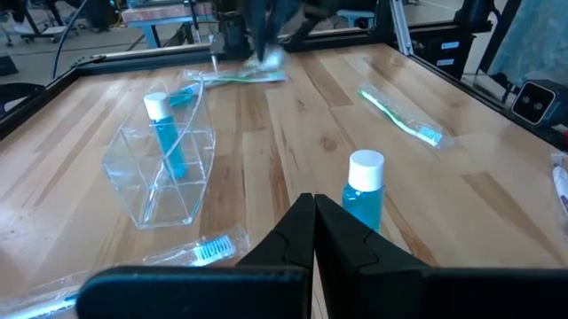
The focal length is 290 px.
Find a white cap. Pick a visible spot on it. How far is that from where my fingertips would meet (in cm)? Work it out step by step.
Where the fingertips would meet: pixel (312, 212), depth: about 11.0 cm
White cap: pixel (366, 159), depth: about 20.2 cm
Ahead = object depth - fingertip depth = 20.2 - 11.0 = 9.2 cm
Right of the fingertips: about 4.6 cm
Down from the fingertips: about -2.1 cm
Distance = sqrt(ahead^2 + right^2 + down^2) = sqrt(9.2^2 + 4.6^2 + (-2.1)^2) = 10.5 cm
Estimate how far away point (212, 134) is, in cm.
39.8
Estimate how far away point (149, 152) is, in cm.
37.7
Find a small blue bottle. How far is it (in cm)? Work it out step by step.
Pixel: (364, 190)
Edge pixels: (344, 187), (384, 192)
Span in pixels = sqrt((384 - 344)^2 + (192 - 187)^2) = 40 px
Real span: about 2.9 cm
Depth = focal length * real span / span in pixels = 290 * 2.9 / 40 = 21.0 cm
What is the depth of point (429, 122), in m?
0.384
